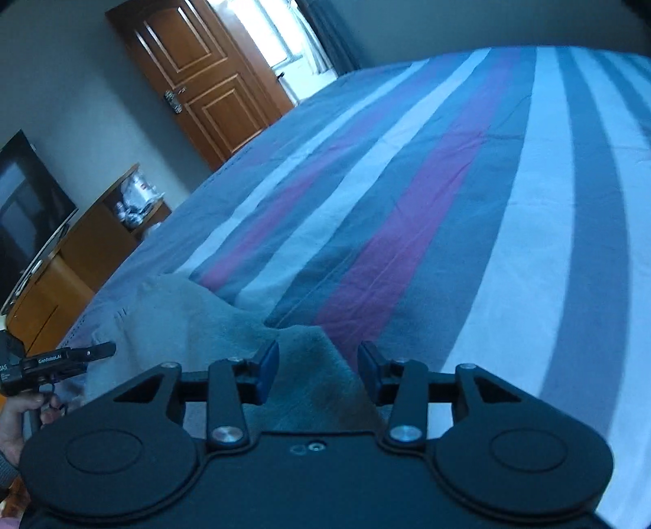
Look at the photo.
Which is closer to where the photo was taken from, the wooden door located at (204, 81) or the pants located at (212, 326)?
The pants.
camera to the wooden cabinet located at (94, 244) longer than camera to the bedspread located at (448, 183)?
Yes.
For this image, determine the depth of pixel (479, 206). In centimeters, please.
18.2 cm.
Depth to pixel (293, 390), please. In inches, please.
5.4 in.
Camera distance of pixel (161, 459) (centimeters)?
4.5 cm.
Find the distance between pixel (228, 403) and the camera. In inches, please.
2.7 in.
